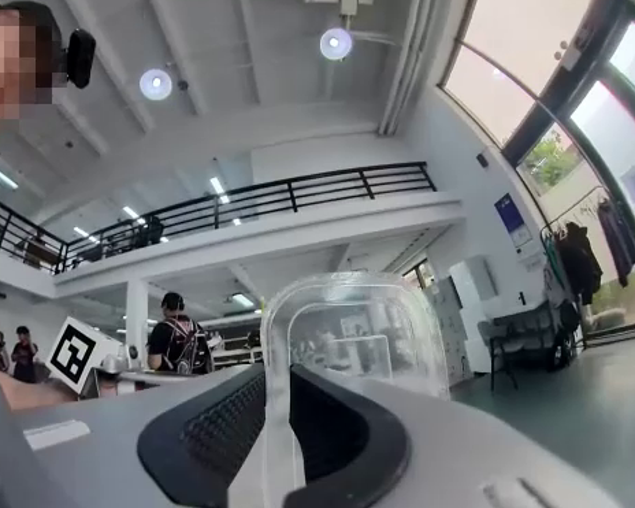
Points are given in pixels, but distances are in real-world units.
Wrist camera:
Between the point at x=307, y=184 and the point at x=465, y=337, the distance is 3.65 m.
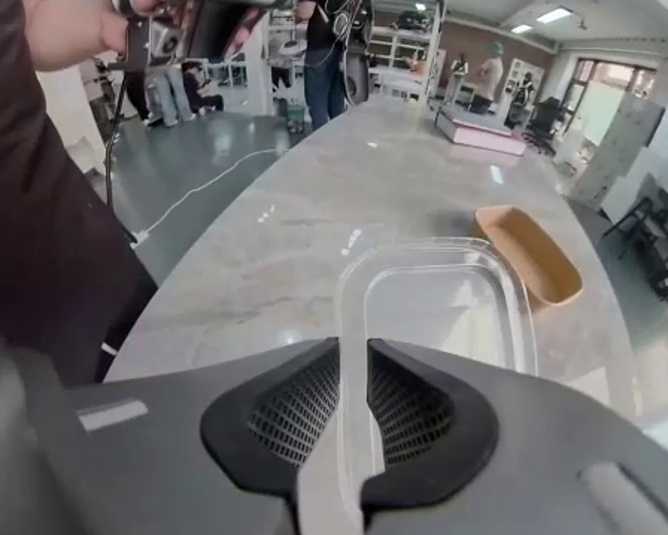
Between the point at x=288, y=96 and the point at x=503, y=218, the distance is 3.61 m.
